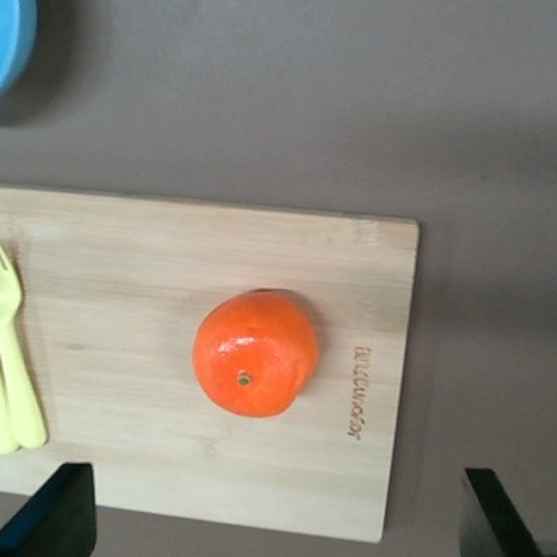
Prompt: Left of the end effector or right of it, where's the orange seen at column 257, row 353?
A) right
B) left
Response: B

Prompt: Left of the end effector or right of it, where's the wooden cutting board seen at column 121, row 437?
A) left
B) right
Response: A

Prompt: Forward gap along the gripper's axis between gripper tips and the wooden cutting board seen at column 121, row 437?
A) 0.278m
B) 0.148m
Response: A

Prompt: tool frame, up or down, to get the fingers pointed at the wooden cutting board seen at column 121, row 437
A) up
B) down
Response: B

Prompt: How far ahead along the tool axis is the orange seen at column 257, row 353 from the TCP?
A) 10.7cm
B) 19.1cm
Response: B

